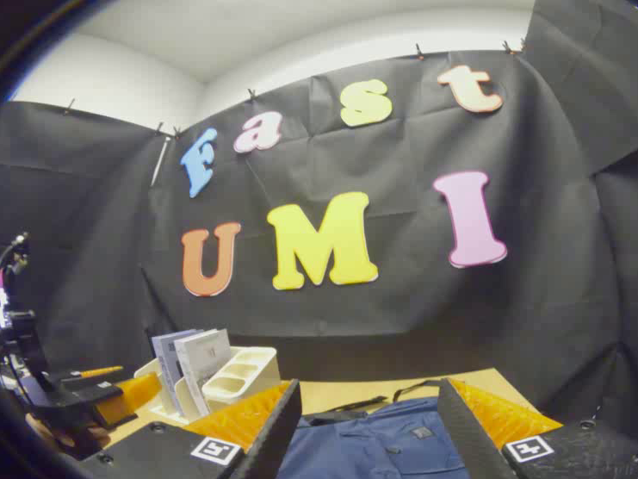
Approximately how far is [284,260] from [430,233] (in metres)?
0.46

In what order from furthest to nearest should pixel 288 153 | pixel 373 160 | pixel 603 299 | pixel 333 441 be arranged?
pixel 288 153 > pixel 373 160 > pixel 603 299 > pixel 333 441

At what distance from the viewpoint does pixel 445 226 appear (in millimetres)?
702

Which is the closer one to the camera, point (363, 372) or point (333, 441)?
point (333, 441)

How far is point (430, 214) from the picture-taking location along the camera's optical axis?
73.0 centimetres

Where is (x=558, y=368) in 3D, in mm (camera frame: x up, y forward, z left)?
(-389, 502, -670)

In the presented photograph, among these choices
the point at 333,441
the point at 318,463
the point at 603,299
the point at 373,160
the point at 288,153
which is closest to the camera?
the point at 318,463

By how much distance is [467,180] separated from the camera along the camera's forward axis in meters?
0.70

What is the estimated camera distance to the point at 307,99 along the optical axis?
1.04 m

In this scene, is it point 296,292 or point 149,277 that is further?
point 149,277

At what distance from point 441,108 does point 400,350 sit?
881 millimetres

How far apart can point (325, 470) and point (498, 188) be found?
0.83 meters

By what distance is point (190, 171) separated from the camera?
1223mm

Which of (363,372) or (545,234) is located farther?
(363,372)

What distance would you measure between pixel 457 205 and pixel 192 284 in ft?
3.29

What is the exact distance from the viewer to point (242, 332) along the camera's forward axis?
915 mm

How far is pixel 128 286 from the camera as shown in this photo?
3.666 ft

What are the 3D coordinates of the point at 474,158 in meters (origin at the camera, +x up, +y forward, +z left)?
(0.288, 0.709, -0.436)

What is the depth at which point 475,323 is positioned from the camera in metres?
0.65

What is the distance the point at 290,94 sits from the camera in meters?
1.08

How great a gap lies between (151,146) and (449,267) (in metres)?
1.61

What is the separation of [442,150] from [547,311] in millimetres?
614

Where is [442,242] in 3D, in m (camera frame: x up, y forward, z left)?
(-0.001, 0.697, -0.324)
